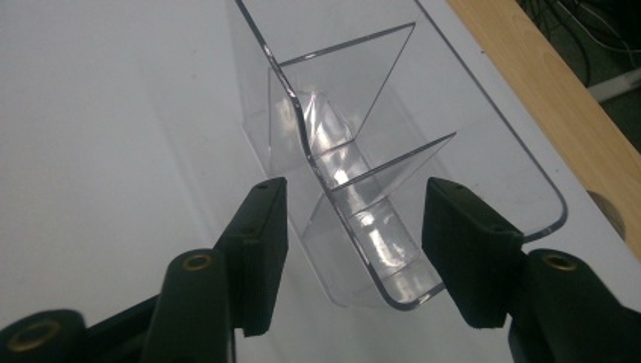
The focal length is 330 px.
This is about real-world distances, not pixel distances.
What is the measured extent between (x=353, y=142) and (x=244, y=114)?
7.1 centimetres

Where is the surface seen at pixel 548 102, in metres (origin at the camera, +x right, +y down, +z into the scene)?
(0.197, -0.068, 0.281)

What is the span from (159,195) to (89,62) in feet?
0.328

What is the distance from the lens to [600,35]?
1501mm

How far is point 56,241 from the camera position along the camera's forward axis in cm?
16.5

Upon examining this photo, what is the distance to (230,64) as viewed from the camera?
221 millimetres

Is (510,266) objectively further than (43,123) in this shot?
No

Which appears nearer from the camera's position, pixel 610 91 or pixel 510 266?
pixel 510 266

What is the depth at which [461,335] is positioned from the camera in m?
0.186

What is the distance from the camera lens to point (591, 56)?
144.0cm

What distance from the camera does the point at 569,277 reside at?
0.202ft

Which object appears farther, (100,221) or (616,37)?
(616,37)

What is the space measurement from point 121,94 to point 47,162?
55 mm

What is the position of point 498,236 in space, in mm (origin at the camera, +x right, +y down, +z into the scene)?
(37, 11, 67)

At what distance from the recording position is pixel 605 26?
4.993 feet

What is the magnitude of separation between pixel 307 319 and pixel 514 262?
0.129 meters

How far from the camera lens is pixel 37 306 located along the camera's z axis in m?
0.154
